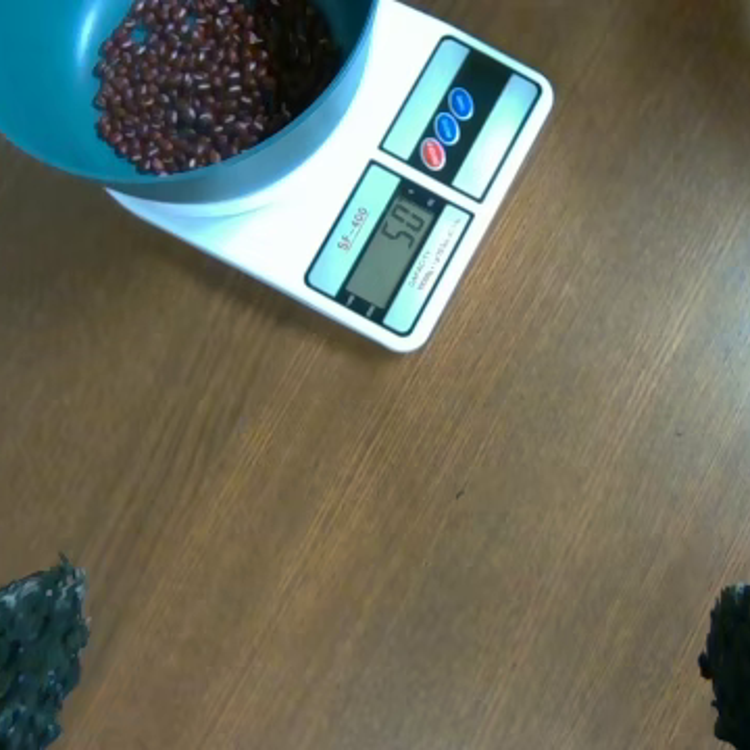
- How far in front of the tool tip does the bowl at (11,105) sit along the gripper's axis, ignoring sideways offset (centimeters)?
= 21
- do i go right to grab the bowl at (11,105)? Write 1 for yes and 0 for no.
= 0
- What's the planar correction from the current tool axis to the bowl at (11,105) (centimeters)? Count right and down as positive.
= (-15, -5)
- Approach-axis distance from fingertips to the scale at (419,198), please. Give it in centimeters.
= 25
